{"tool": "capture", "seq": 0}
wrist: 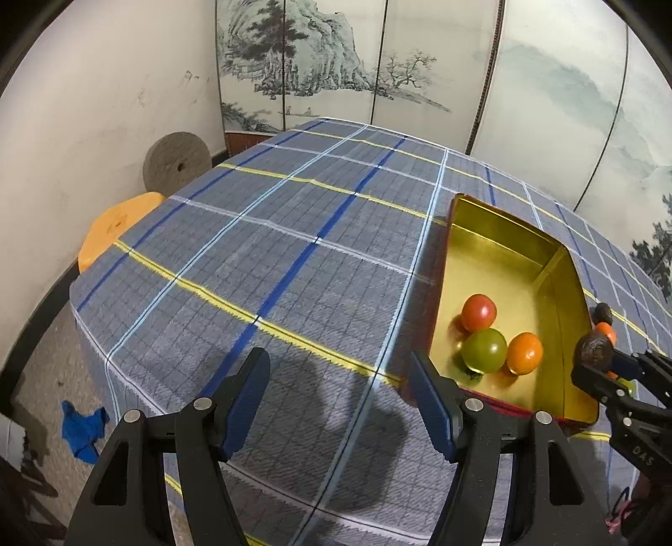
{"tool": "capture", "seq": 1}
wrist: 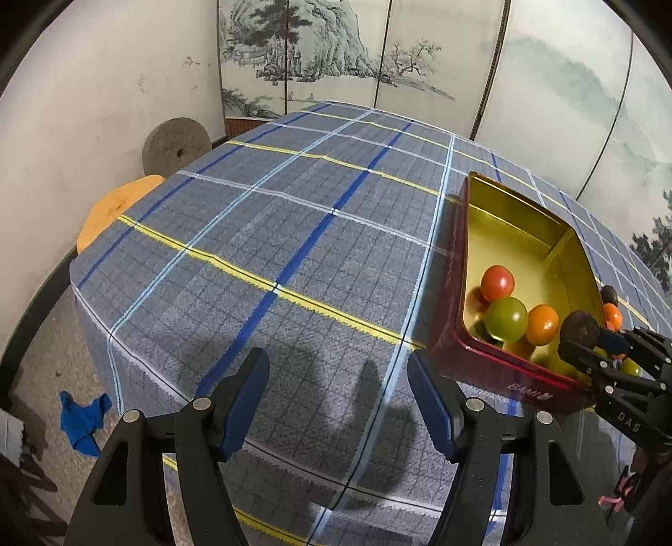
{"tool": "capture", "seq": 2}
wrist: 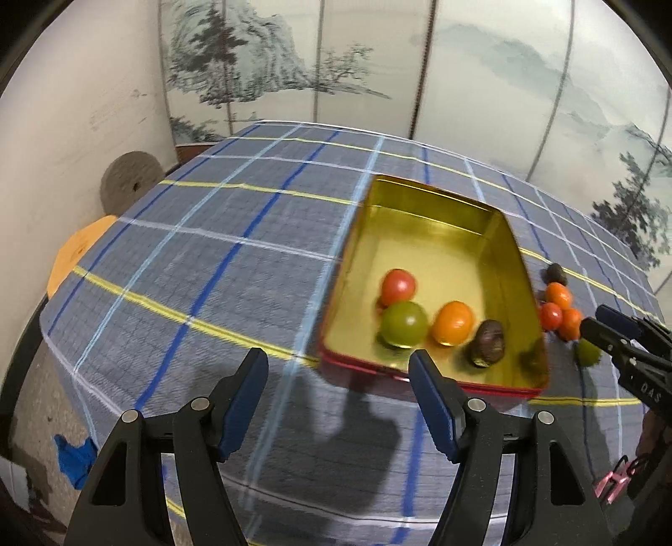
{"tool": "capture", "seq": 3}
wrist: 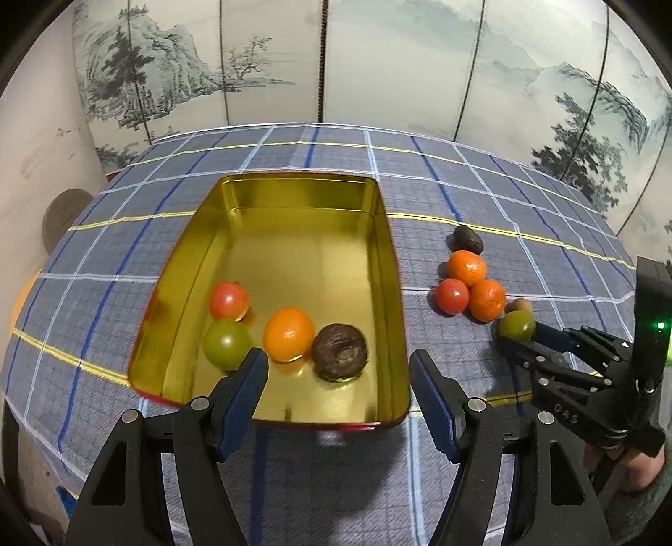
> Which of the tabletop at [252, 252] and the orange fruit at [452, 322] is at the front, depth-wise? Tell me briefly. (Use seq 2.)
The orange fruit, it seems.
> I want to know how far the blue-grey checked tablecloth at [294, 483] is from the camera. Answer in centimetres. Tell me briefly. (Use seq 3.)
13.0 centimeters, roughly.
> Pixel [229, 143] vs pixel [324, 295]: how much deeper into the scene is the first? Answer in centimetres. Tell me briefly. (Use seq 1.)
About 16.1 centimeters.
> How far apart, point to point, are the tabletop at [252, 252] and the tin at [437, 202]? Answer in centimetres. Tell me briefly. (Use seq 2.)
It's about 22.8 centimeters.
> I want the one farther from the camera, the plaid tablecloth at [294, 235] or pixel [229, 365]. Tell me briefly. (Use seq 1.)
The plaid tablecloth at [294, 235] is farther.
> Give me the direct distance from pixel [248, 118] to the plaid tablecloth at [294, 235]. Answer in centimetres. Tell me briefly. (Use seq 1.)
The distance is about 150.3 centimeters.
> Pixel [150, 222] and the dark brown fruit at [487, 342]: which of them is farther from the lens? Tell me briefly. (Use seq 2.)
The more distant is pixel [150, 222].
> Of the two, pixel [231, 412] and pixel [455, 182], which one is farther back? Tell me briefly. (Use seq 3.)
Pixel [455, 182] is farther.
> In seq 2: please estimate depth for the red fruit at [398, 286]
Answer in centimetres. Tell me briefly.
Maybe 20.7 centimeters.
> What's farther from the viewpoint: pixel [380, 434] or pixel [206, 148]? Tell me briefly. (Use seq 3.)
Pixel [206, 148] is the farther one.
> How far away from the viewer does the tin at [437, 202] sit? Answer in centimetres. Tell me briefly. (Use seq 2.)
Approximately 29.5 centimeters.
